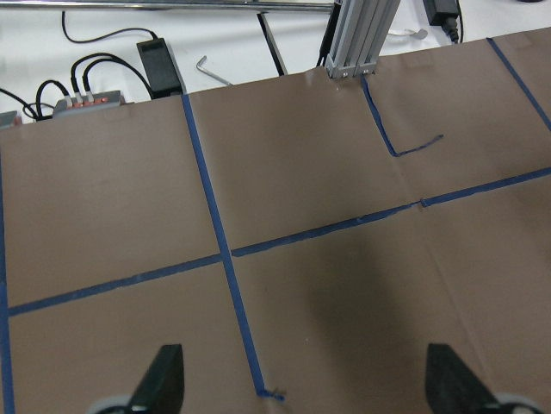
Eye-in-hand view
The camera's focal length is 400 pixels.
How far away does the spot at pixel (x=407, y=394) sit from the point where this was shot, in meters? 0.415 m.
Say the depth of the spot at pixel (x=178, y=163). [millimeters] 499 mm.
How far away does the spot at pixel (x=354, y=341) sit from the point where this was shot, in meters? 0.432 m.
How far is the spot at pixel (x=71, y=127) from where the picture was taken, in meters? 0.507 m.
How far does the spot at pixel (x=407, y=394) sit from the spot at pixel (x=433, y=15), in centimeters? 63.7 cm.
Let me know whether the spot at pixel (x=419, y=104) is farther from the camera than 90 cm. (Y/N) N.
